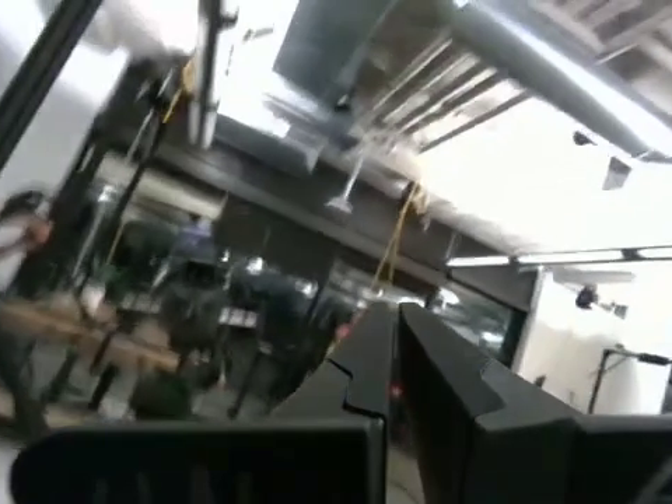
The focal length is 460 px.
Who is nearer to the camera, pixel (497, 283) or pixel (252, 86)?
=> Pixel (252, 86)
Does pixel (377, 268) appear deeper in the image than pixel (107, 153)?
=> Yes
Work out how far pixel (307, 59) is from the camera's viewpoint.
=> 3.08 m
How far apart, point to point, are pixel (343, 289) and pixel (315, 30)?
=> 2.15 m
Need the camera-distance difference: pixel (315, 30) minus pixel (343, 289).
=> -1.29 m
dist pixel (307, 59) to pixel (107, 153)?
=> 1.62 m
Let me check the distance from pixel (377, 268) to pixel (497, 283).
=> 1.14 m
